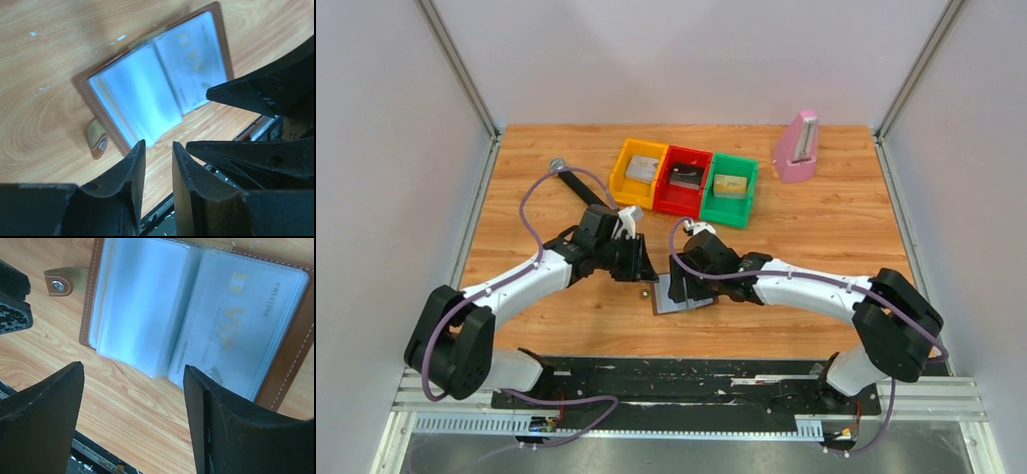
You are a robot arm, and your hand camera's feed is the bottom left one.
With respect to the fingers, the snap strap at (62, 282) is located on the left.
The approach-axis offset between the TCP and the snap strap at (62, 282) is 7 cm.
